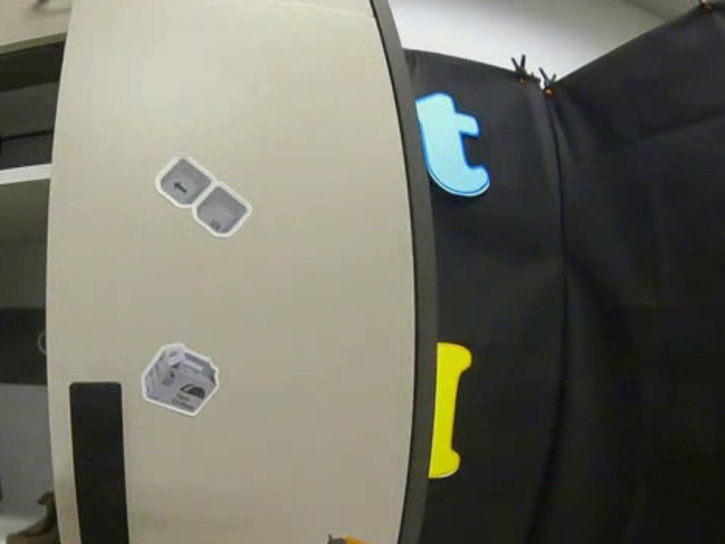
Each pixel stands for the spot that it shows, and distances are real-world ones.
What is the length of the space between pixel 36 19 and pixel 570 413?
4.115ft

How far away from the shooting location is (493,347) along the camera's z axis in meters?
1.085

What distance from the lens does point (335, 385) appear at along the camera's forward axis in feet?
1.110

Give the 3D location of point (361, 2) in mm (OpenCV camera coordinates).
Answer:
(24, -285, 407)

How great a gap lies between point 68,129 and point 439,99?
3.305 ft

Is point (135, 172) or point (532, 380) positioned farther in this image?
point (532, 380)

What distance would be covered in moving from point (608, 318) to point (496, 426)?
0.374m

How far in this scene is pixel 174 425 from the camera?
0.301 meters

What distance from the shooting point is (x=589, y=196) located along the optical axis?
110.7cm

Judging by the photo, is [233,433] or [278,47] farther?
[278,47]

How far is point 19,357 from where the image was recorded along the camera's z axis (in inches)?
21.93

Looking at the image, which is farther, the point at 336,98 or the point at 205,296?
the point at 336,98

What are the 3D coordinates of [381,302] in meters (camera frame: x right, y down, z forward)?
(0.014, 0.025, 0.356)

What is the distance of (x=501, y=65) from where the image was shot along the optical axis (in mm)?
1261

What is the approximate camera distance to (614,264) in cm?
101.7

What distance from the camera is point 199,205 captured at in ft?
1.068

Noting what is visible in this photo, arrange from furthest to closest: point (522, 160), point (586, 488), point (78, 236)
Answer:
point (522, 160), point (586, 488), point (78, 236)

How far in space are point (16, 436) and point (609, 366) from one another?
1.144 m

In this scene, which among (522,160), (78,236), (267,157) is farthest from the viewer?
(522,160)

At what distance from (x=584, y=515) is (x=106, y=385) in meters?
1.099

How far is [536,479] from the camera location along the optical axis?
42.70 inches

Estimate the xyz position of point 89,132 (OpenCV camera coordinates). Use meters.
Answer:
(-0.186, -0.121, 0.305)

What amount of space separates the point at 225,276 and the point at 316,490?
7.30 inches
